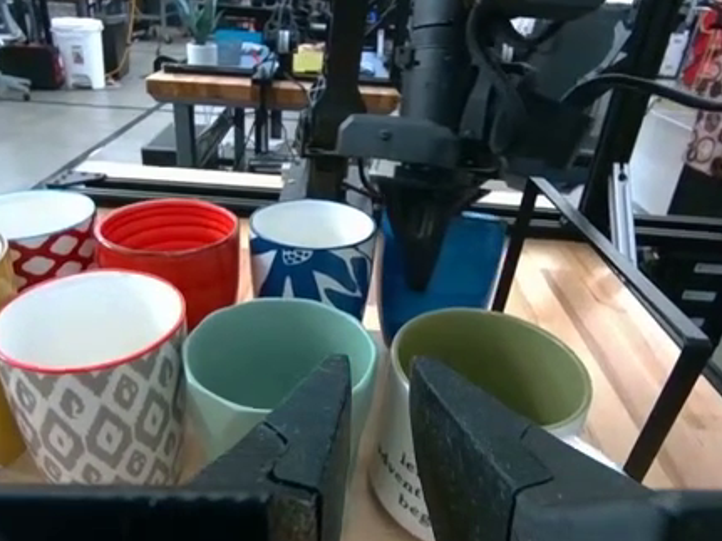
<question>How far into the scene is the grey-patterned mug at pixel column 84, row 391, counting from the camera in cm? No need to be exact.</question>
<answer>about 21 cm</answer>
<question>What's the depth of the surface at column 180, row 231 in this frame in cm? No need to be exact.</question>
<answer>about 38 cm</answer>
<question>Find the depth of the surface at column 473, row 183. Give it in cm. No need to be exact.</question>
<answer>about 35 cm</answer>
<question>What distance is the surface at column 111, row 10 from the camera at in cm? No need to be exact.</question>
<answer>about 557 cm</answer>
